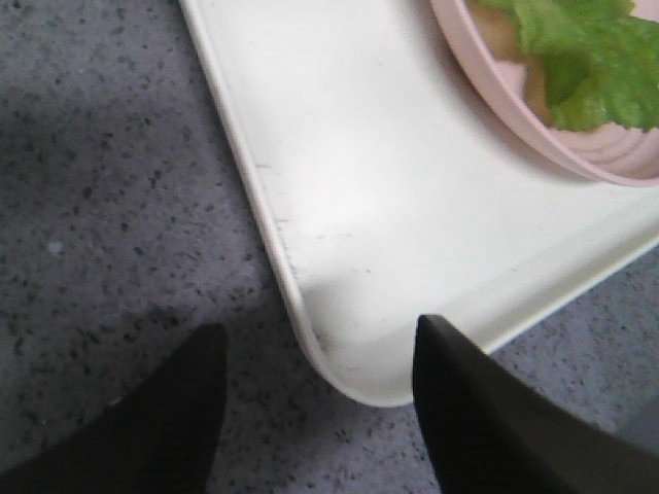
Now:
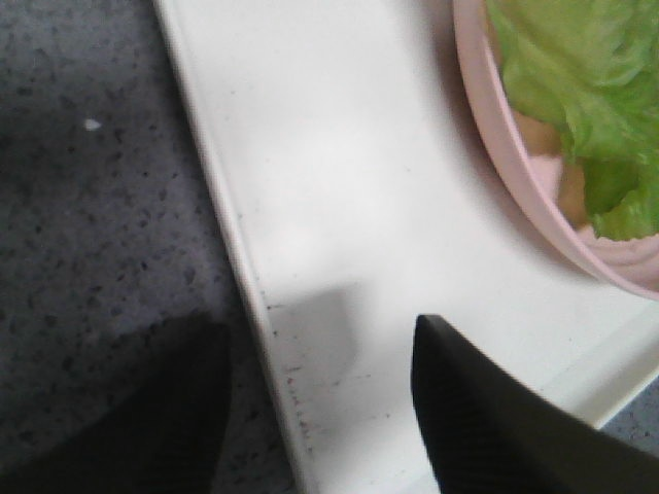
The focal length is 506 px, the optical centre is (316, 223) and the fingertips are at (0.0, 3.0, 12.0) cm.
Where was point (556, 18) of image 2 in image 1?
out of view
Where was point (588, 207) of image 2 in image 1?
[547, 100]
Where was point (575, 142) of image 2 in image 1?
[527, 36]
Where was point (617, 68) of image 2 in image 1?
out of view
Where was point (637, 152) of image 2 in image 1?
[588, 48]
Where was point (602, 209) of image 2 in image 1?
[558, 99]
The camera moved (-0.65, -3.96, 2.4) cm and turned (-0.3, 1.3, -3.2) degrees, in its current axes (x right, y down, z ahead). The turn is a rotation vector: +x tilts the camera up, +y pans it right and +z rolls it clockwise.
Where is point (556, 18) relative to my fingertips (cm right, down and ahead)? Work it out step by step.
Same point in image 1: out of view, so can't triangulate
Depth by eye ≈ 15.8 cm
Right of the camera = (x − centre x) × depth / focal length = (556 − 316) × 15.8 / 506 = 7.5 cm
Down from the camera = (y − centre y) × depth / focal length = (18 − 223) × 15.8 / 506 = -6.4 cm
Offset = (right, down, depth) − fingertips = (7.5, -6.4, 15.8) − (0.0, 3.0, 12.0) = (7.5, -9.4, 3.8) cm
If I closed now, would that point be between the fingertips? no
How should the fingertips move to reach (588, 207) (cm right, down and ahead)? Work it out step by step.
Same point in image 1: (547, 100)
Lens distortion: small
Without the rotation = (547, 100) rotated by (0.3, -1.3, 3.2) degrees = (540, 111)
Shift in y = 111 − 207 = -96 px
Pixels from centre = 111 − 223 = -112 px
Depth = (focal length × move down − pixels from centre × move ahead) / shift = (506 × (-3.96) − (-112) × 2.4) / (-96) = (-2003.76 − (-268.8)) / (-96) = -1734.96 / (-96) = 18.1 cm
Right of the camera = (x − centre x) × depth / focal length = (588 − 316) × 18.1 / 506 = 9.7 cm
Down from the camera = (y − centre y) × depth / focal length = (207 − 223) × 18.1 / 506 = -0.6 cm
Offset = (right, down, depth) − fingertips = (9.7, -0.6, 18.1) − (0.0, 3.0, 12.0) = (9.7, -3.6, 6.1) cm
If I closed now, would that point be between the fingertips? no
